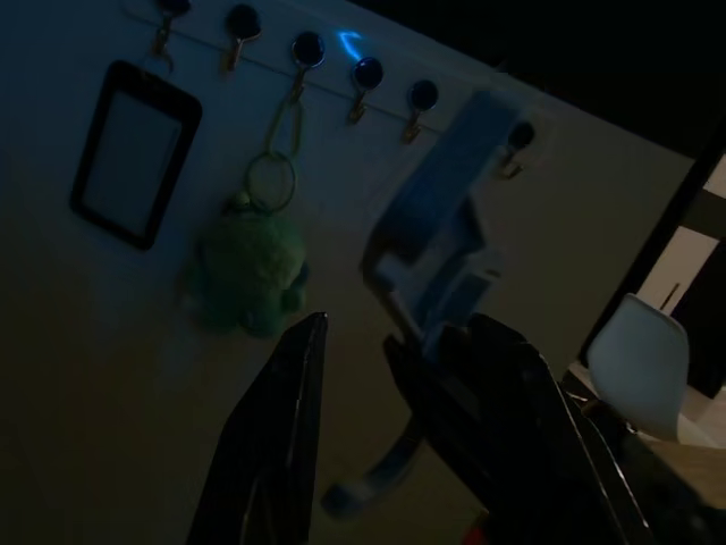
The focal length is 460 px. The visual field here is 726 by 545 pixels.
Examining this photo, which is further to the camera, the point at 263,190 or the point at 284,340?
the point at 263,190

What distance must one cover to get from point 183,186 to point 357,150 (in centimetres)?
11.7

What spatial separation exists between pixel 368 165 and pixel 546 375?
251 millimetres

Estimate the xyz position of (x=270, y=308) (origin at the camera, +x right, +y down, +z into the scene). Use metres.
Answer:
(-0.063, 0.024, 0.308)

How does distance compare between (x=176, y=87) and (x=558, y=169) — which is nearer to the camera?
(x=176, y=87)

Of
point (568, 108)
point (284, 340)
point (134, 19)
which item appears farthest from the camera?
point (568, 108)

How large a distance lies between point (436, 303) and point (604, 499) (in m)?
0.07

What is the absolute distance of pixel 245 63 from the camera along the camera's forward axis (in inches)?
10.82

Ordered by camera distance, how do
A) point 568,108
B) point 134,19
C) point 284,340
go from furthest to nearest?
1. point 568,108
2. point 134,19
3. point 284,340

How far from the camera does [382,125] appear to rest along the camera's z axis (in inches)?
12.05

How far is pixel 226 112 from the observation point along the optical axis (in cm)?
28.3

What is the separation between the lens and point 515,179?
341 mm

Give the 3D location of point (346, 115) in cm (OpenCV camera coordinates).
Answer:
(-1.1, -10.4, 29.8)

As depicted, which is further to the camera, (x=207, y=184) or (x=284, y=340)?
(x=207, y=184)

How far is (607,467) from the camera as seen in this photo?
68mm

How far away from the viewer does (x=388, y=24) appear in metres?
0.28

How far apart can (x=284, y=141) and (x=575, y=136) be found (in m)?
0.22

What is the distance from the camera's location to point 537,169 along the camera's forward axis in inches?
13.51

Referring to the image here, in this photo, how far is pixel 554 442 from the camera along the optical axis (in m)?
0.07

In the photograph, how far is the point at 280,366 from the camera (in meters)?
0.09

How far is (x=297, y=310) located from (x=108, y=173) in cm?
15.5

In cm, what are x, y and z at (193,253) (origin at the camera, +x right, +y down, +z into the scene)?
(-11.6, -1.3, 31.0)

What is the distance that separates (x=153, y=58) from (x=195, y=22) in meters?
0.03
